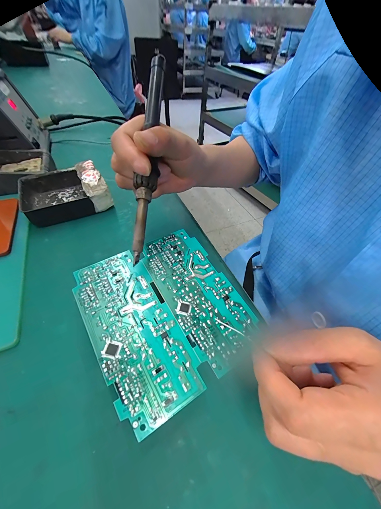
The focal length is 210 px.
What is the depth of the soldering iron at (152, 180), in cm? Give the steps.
Edge pixels: (164, 58), (134, 263)
Physical span across the line of sight ≈ 17.6 cm
Apparent span = √((164 − 134)² + (263 − 58)²) = 207 px
Depth = focal length × physical span / apparent span = 210 × 17.6 / 207 = 17.9 cm
